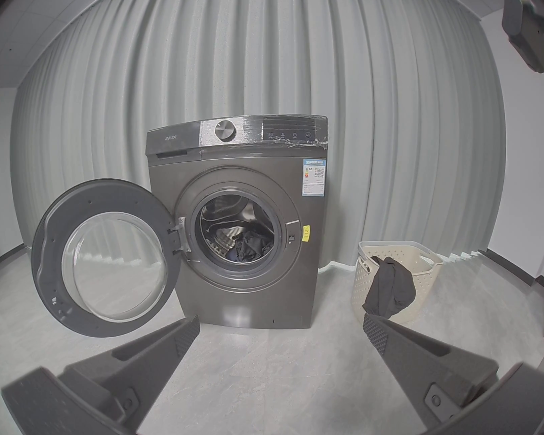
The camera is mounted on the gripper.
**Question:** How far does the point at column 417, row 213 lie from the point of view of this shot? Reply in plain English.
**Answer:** Approximately 1.065 metres.

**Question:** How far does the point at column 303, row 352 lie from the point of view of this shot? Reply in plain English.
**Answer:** Approximately 0.577 metres.

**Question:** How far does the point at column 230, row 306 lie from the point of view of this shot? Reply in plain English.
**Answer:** Approximately 0.656 metres.

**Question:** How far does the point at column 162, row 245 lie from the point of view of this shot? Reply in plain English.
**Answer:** Approximately 0.498 metres.

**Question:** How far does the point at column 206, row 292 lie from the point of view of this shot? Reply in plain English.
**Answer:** Approximately 0.644 metres.

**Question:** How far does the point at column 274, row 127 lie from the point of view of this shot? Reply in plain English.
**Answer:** Approximately 0.465 metres.

